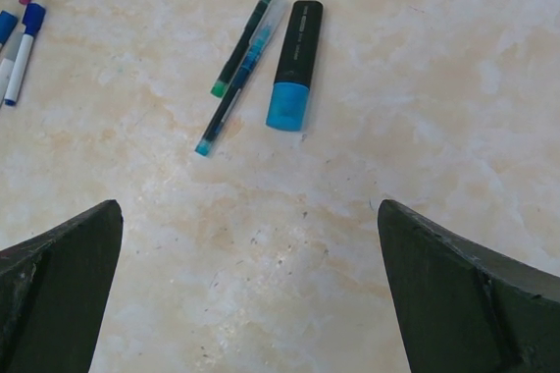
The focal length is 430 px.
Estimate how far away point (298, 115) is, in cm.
30.7
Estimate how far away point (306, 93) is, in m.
0.31
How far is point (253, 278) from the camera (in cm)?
29.7
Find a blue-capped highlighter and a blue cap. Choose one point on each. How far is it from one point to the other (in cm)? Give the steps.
Blue-capped highlighter: at (293, 75), depth ≈ 31.2 cm
Blue cap: at (287, 100), depth ≈ 30.8 cm
Difference in the image plane ≈ 2.0 cm
Depth difference = 31.2 - 30.8 = 0.4 cm
Total distance = √(difference in the image plane² + depth difference²) = √(2.0² + 0.4²) = 2.0 cm
